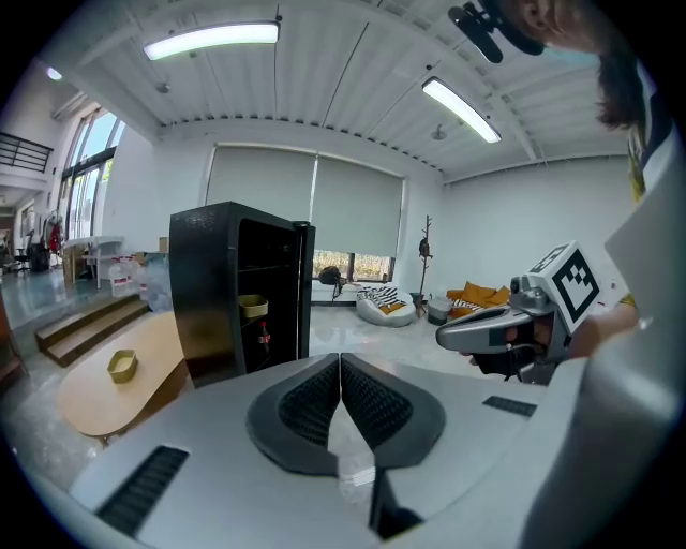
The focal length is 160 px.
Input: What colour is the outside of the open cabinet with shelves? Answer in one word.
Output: Black
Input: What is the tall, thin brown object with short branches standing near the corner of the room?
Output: It is a coat rack.
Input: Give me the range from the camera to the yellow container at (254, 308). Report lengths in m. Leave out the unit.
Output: 0.54
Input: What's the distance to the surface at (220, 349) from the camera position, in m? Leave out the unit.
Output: 0.35
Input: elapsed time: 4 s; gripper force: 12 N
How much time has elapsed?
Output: The elapsed time is 4 seconds.
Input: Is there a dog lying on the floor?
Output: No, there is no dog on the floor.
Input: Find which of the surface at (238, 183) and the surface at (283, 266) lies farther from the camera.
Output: surface at (238, 183)
